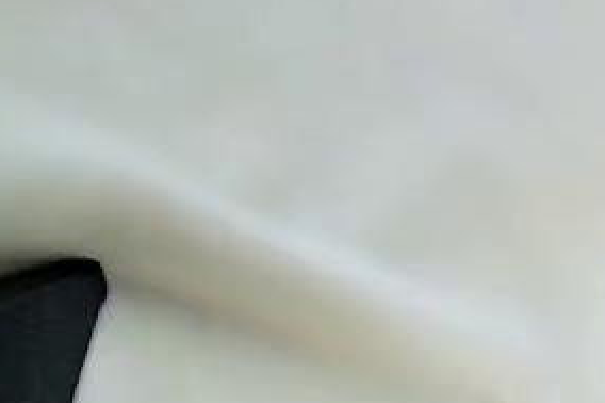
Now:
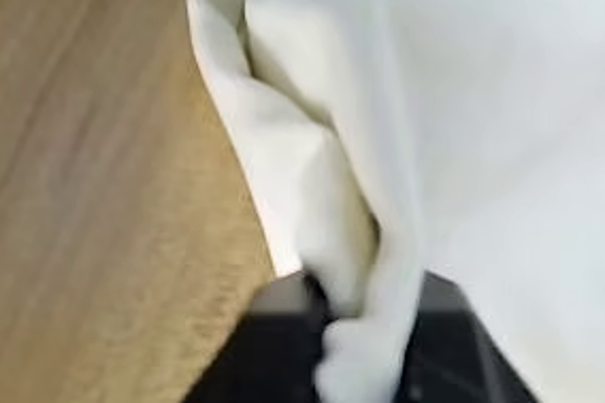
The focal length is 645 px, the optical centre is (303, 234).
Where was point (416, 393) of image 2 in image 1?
on the gripper
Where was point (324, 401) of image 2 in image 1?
moved
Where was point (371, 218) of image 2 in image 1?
moved
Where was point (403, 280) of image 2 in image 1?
moved
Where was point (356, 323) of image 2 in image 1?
moved
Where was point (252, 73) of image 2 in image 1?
moved
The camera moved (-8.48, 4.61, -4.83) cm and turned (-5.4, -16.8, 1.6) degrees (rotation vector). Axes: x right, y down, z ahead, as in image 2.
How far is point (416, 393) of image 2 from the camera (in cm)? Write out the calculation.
Same point in image 1: it moves with the camera, so can't triangulate
Depth ≈ 6.4 cm
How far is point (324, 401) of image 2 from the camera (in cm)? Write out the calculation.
Same point in image 1: it moved, so can't triangulate
Depth ≈ 6.6 cm
